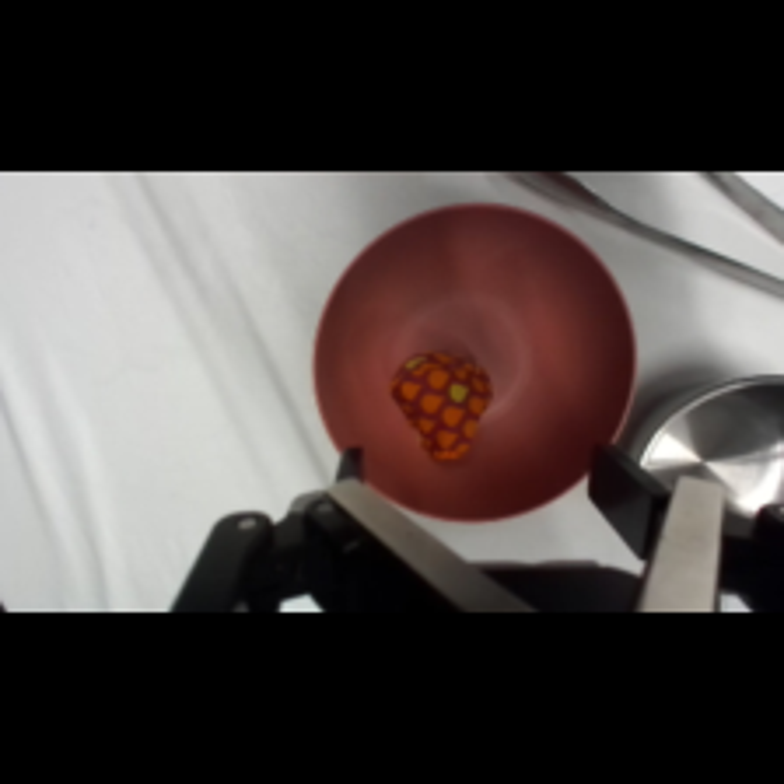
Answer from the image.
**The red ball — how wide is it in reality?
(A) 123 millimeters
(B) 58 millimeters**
B

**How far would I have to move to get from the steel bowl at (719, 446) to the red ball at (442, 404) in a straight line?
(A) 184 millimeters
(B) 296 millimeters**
A

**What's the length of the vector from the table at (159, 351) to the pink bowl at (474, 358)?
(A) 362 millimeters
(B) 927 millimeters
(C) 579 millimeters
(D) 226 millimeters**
D

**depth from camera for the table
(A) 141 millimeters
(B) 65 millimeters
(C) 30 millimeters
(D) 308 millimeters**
D

